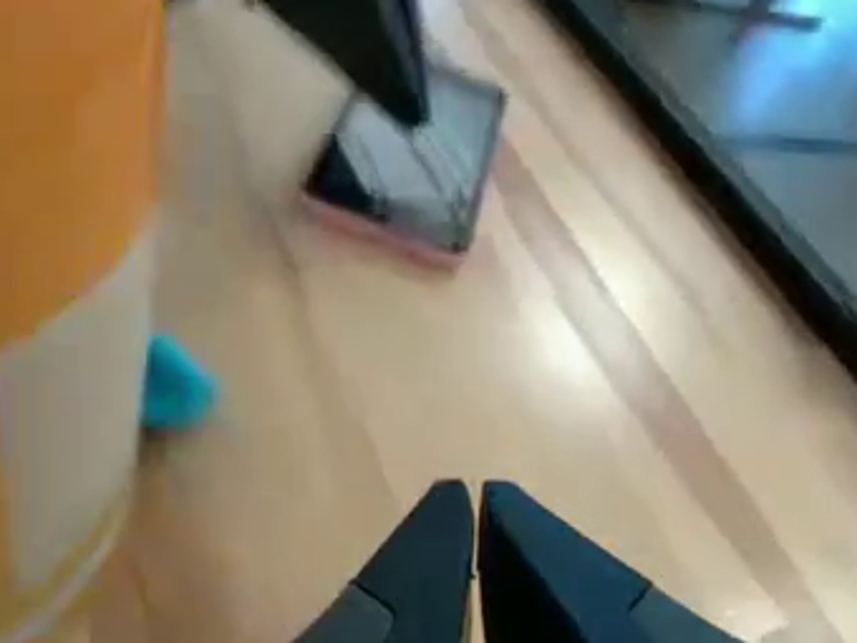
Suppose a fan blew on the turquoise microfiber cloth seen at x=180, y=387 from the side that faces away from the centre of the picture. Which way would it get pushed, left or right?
right

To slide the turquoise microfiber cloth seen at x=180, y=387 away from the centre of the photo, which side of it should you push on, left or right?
right

